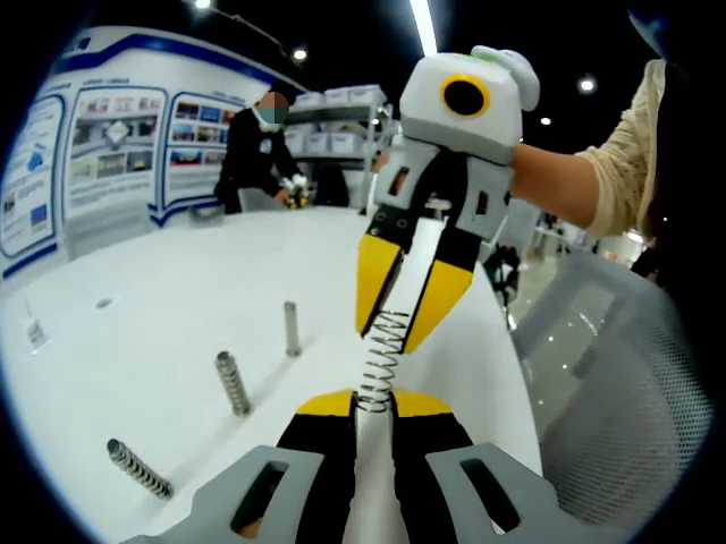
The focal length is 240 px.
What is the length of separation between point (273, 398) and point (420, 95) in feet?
0.787

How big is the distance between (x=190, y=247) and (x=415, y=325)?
2.201 ft

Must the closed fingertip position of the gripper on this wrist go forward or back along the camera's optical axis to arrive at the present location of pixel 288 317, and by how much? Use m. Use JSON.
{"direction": "forward", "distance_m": 0.094}

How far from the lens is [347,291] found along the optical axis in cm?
38.4

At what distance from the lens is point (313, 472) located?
46 millimetres

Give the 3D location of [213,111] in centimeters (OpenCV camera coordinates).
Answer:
(-149.9, -163.6, 158.3)

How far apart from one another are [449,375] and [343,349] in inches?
4.51

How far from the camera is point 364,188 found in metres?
2.271

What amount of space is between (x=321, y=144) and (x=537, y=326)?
8.677 feet

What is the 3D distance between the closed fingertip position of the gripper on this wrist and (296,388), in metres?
0.104

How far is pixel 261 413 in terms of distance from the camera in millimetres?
155

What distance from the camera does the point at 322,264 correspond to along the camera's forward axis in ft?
1.633

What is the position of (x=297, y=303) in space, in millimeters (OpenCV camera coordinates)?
(-97, 36, 331)

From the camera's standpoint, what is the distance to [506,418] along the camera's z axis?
6.33 inches

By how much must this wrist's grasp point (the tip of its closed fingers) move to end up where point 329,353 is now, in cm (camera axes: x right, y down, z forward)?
(-4.2, 2.0, 12.4)

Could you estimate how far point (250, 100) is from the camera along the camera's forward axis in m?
1.932

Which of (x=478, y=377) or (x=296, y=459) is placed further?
(x=478, y=377)

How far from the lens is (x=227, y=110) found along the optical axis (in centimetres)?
172.5

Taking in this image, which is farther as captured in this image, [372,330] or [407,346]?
[372,330]

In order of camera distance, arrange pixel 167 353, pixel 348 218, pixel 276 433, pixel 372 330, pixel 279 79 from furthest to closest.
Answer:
pixel 279 79
pixel 348 218
pixel 372 330
pixel 167 353
pixel 276 433

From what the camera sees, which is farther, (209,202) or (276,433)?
(209,202)

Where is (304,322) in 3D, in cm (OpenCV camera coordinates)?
(-7.6, 5.5, 28.7)

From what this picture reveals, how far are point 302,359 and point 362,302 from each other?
0.478 feet

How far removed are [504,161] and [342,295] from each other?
0.295 metres

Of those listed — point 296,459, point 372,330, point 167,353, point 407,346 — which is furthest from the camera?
point 372,330

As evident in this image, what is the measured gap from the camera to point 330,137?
2.270m

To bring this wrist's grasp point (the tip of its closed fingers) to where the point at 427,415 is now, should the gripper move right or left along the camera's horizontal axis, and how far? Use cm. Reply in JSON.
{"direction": "right", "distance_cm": 1.9}
